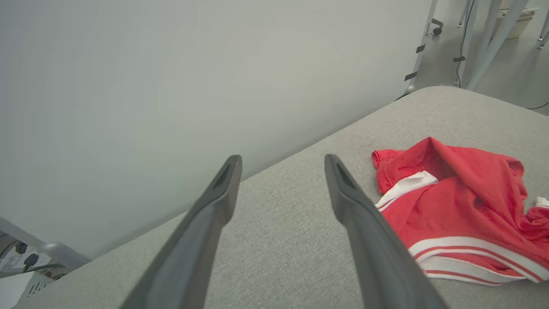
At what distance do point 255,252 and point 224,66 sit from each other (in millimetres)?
354

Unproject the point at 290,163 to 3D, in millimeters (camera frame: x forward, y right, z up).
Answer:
(400, 30, -30)

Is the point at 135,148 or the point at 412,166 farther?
the point at 135,148

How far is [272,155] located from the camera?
62.2 cm

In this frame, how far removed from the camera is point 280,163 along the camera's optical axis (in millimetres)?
408

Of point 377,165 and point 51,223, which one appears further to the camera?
point 51,223

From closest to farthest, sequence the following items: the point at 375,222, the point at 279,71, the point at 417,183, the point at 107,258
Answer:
the point at 375,222 → the point at 417,183 → the point at 107,258 → the point at 279,71

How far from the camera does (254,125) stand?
540 millimetres

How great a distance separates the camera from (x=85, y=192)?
0.445m

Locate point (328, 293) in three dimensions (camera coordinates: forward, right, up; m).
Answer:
(0.217, 0.057, -0.154)

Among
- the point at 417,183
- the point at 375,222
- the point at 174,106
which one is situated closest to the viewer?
the point at 375,222

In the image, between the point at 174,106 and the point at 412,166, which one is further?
the point at 174,106

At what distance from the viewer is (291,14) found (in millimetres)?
432

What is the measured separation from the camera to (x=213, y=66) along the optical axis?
1.381ft

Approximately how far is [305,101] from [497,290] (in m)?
0.485

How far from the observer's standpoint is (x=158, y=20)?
345 millimetres

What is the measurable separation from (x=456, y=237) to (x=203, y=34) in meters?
0.482

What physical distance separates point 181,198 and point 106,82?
13.02 inches

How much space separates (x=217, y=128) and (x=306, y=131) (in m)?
0.270

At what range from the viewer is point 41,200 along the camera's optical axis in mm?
413

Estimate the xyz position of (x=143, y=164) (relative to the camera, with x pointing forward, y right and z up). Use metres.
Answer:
(0.470, -0.298, -0.038)

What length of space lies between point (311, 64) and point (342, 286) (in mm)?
463

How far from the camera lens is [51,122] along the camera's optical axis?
13.83 inches
